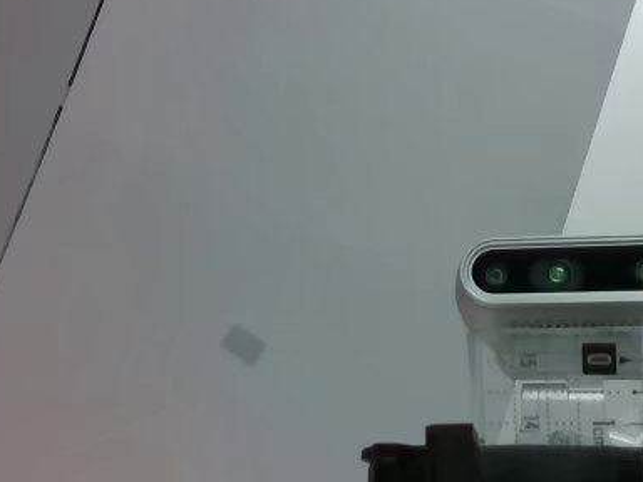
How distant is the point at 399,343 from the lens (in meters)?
0.76

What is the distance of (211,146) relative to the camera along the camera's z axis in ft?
2.61

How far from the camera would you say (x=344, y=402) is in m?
0.75

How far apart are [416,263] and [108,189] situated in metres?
0.24

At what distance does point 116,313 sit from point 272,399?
13.6 cm

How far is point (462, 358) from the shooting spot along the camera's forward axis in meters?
0.75

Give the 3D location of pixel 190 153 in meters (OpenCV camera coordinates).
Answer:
(-0.101, -0.068, 0.795)

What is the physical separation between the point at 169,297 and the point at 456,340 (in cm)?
21.9

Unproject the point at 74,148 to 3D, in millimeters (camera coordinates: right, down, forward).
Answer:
(-191, -72, 805)

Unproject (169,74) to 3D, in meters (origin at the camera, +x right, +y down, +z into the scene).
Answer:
(-0.118, -0.130, 0.806)

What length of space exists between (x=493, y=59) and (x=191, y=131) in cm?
23.9

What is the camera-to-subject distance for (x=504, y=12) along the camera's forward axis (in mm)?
785

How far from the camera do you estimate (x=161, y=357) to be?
77.3cm

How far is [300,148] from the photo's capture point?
0.79 meters

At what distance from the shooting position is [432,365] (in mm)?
751

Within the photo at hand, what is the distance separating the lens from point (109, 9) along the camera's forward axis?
0.82 m

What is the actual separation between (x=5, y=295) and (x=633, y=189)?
178.9 cm

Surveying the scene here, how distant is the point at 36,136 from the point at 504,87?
35.8 centimetres
